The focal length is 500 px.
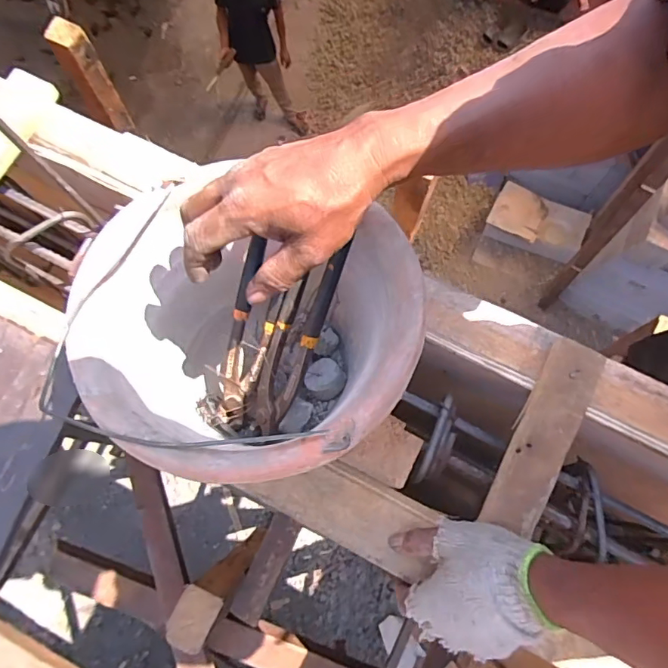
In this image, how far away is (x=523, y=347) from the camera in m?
0.51

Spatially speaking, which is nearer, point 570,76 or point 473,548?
point 570,76

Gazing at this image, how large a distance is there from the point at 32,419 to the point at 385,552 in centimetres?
36.1

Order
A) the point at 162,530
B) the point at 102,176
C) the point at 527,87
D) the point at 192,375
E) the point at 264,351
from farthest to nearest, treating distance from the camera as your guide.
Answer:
the point at 162,530, the point at 102,176, the point at 192,375, the point at 264,351, the point at 527,87

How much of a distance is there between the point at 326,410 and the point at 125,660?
8.093ft

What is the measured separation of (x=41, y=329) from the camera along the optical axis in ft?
1.63

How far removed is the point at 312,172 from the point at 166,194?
0.16m

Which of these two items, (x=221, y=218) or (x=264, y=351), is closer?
(x=221, y=218)

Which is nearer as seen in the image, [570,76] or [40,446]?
[570,76]

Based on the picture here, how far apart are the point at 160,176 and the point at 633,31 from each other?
0.45 metres

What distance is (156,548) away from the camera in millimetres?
725

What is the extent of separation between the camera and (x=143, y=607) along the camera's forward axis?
797 mm

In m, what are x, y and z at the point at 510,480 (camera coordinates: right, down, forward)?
(0.161, 0.133, 0.454)

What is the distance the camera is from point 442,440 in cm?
50.7

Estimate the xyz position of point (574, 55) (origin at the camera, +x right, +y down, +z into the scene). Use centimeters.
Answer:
(14.7, -17.0, 30.3)

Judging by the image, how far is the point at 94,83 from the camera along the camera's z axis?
1.05 metres

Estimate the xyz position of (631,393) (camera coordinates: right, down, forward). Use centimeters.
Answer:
(29.3, 5.9, 49.1)

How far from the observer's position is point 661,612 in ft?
0.93

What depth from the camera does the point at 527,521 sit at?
0.45 meters

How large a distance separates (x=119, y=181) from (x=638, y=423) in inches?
23.44

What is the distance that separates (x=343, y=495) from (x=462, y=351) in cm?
18.6

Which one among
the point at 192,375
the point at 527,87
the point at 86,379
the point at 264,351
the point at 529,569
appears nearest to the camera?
the point at 527,87

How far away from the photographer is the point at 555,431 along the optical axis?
1.532 feet
